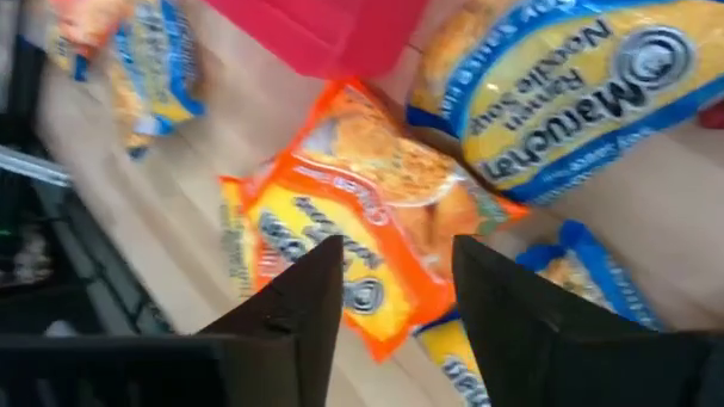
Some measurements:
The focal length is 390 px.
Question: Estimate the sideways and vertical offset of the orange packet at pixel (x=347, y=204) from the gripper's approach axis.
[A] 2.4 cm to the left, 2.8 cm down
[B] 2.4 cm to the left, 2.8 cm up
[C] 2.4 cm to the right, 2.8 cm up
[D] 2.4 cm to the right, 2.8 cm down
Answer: A

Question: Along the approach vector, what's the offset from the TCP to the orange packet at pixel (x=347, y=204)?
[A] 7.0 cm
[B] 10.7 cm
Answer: B

